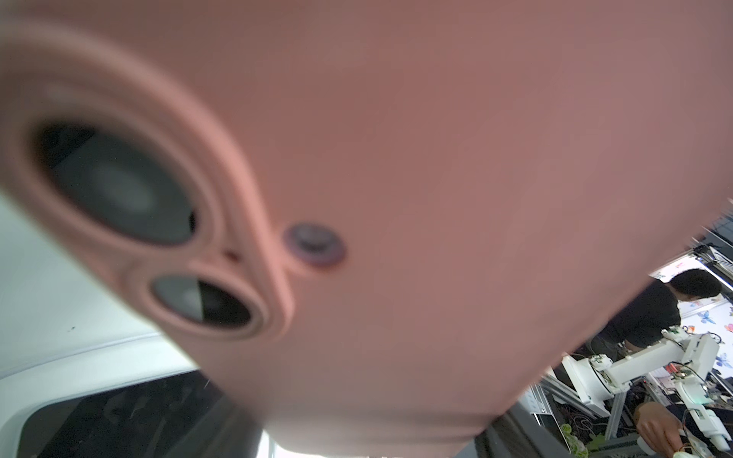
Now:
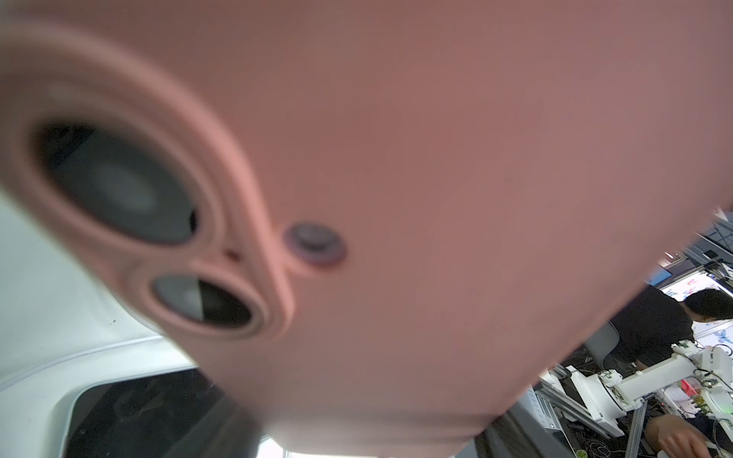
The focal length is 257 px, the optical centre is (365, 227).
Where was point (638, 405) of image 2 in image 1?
[626, 389]
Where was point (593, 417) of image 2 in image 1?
[582, 400]
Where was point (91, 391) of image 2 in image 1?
[46, 407]
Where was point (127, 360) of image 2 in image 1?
[91, 369]
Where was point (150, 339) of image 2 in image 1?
[117, 344]
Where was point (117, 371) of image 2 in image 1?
[78, 382]
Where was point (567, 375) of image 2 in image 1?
[558, 359]
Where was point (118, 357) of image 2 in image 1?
[80, 366]
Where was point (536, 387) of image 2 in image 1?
hidden
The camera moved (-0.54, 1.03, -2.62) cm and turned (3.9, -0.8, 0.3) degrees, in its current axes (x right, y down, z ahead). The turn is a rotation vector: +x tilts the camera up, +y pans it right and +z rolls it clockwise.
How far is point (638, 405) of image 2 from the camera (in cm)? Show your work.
Same point in image 1: (626, 389)
Lens distortion: small, but non-square pixels can throw off triangulation
Depth by eye ≈ 79.0 cm
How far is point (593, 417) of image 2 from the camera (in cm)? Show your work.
Same point in image 1: (582, 400)
Lens distortion: small, but non-square pixels can throw off triangulation
Depth by eye ≈ 76.3 cm
